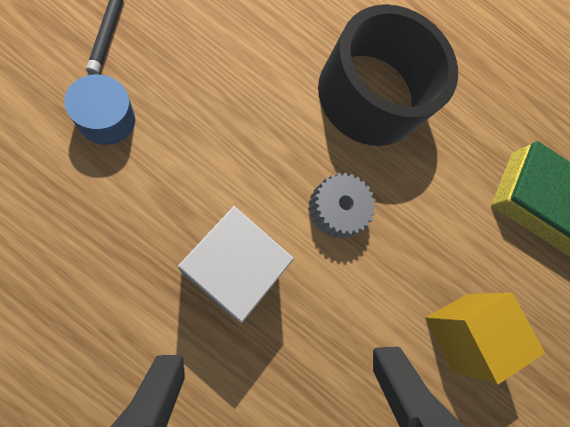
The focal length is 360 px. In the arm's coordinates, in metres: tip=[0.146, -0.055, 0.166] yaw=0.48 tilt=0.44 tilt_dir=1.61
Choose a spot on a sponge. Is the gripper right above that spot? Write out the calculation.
Sponge: at (560, 204)
Where the gripper would land: (237, 331)
Gap right in the image ≈ 0.251 m
Gap up in the image ≈ 0.085 m
Image right, in the arm's axes = (cos(yaw), sin(yaw)) = (cos(0.48), sin(0.48)) = (0.887, 0.462)
Image up, in the arm's axes = (-sin(yaw), cos(yaw)) = (-0.462, 0.887)
Move = gap right × image right + gap up × image up = 0.251 × (0.887, 0.462) + 0.085 × (-0.462, 0.887) = (0.183, 0.191) m
Goal = tip + move = (0.146, -0.055) + (0.183, 0.191) = (0.329, 0.136) m
Distance to move = √(0.183² + 0.191²) = 0.265 m
Lined up (within 0.02 m)? 0.265 ≥ 0.02, so no
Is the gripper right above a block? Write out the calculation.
Block: at (235, 264)
Where the gripper would land: (237, 331)
Gap right in the image ≈ -0.005 m
Gap up in the image ≈ 0.040 m
Image right, in the arm's axes = (cos(yaw), sin(yaw)) = (cos(0.48), sin(0.48)) = (0.887, 0.462)
Image up, in the arm's axes = (-sin(yaw), cos(yaw)) = (-0.462, 0.887)
Move = gap right × image right + gap up × image up = -0.005 × (0.887, 0.462) + 0.040 × (-0.462, 0.887) = (-0.023, 0.033) m
Goal = tip + move = (0.146, -0.055) + (-0.023, 0.033) = (0.123, -0.022) m
Distance to move = √((-0.023)² + 0.033²) = 0.040 m
Lined up (within 0.02 m)? 0.040 ≥ 0.02, so no
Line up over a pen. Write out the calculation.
Pen: at (103, 36)
Where the gripper would land: (237, 331)
Gap right in the image ≈ -0.096 m
Gap up in the image ≈ 0.210 m
Image right, in the arm's axes = (cos(yaw), sin(yaw)) = (cos(0.48), sin(0.48)) = (0.887, 0.462)
Image up, in the arm's axes = (-sin(yaw), cos(yaw)) = (-0.462, 0.887)
Move = gap right × image right + gap up × image up = -0.096 × (0.887, 0.462) + 0.210 × (-0.462, 0.887) = (-0.182, 0.142) m
Goal = tip + move = (0.146, -0.055) + (-0.182, 0.142) = (-0.036, 0.087) m
Distance to move = √((-0.182)² + 0.142²) = 0.231 m
Lined up to begin with (within 0.02 m)? 0.231 ≥ 0.02, so no
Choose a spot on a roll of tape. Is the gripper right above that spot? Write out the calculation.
Roll of tape: at (402, 52)
Where the gripper would land: (237, 331)
Gap right in the image ≈ 0.137 m
Gap up in the image ≈ 0.215 m
Image right, in the arm's axes = (cos(yaw), sin(yaw)) = (cos(0.48), sin(0.48)) = (0.887, 0.462)
Image up, in the arm's axes = (-sin(yaw), cos(yaw)) = (-0.462, 0.887)
Move = gap right × image right + gap up × image up = 0.137 × (0.887, 0.462) + 0.215 × (-0.462, 0.887) = (0.022, 0.254) m
Goal = tip + move = (0.146, -0.055) + (0.022, 0.254) = (0.168, 0.199) m
Distance to move = √(0.022² + 0.254²) = 0.255 m
Lined up (within 0.02 m)? 0.255 ≥ 0.02, so no
